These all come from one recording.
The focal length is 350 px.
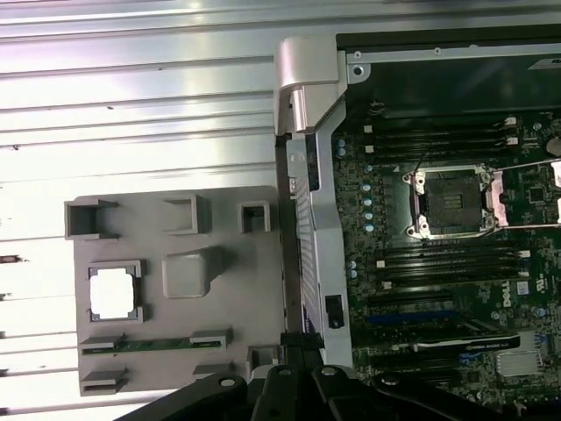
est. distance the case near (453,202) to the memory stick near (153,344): 343 mm
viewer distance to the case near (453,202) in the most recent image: 360 mm
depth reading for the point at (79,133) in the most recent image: 375 mm
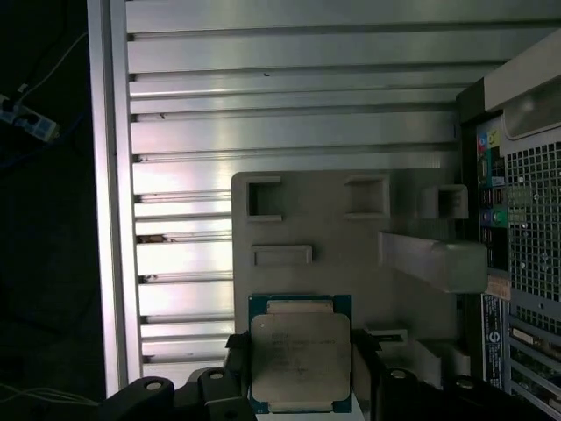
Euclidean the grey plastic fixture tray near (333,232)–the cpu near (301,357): 200 mm
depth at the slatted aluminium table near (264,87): 339 mm
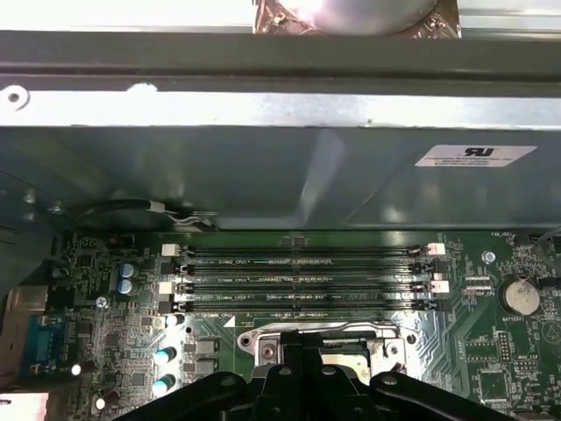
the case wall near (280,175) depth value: 127 mm
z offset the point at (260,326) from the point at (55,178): 73 mm
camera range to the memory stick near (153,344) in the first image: 353 mm
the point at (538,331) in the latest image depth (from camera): 203 mm
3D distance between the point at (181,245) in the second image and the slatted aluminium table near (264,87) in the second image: 174 mm
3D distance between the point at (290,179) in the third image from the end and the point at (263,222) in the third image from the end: 54 mm
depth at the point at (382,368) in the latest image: 189 mm
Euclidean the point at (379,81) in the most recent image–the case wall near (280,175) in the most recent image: 65 mm
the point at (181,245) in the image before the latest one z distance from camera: 339 mm
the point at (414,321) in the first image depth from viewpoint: 336 mm
